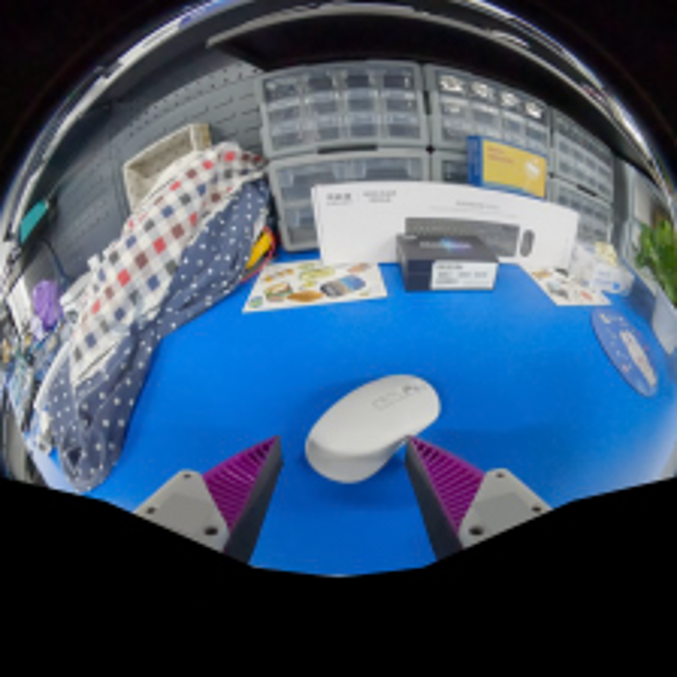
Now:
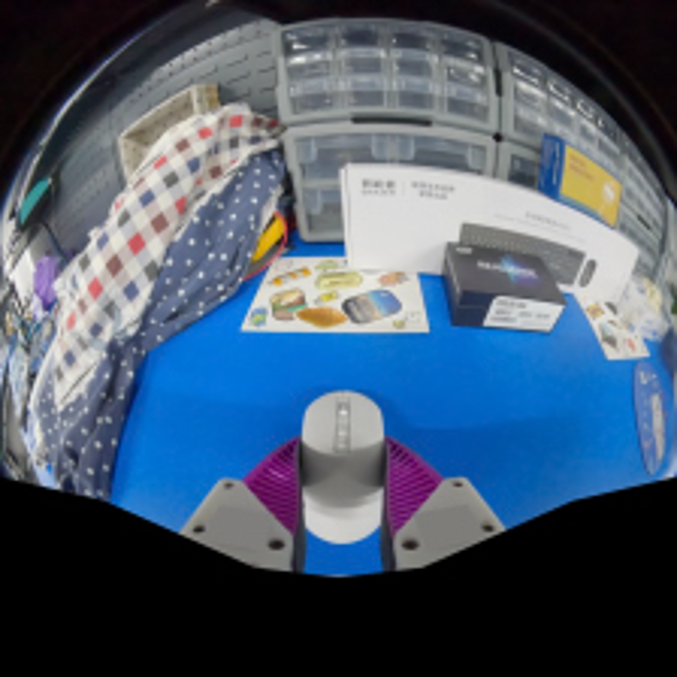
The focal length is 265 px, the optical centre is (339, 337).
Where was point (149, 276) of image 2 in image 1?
[169, 271]
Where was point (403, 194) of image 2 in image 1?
[358, 202]
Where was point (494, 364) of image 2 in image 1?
[442, 312]
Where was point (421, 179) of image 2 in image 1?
[370, 189]
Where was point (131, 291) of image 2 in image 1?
[153, 283]
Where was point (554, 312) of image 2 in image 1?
[490, 270]
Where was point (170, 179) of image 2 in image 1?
[184, 199]
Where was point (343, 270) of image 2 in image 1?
[319, 267]
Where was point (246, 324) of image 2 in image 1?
[246, 307]
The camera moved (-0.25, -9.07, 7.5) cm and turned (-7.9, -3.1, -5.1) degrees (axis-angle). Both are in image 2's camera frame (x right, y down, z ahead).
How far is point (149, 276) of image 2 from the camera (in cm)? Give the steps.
Match in image 1: (169, 271)
Lens distortion: too large to triangulate
Depth ≈ 24.1 cm
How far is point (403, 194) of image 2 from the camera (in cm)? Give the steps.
Match in image 1: (358, 202)
Lens distortion: too large to triangulate
Depth ≈ 25.6 cm
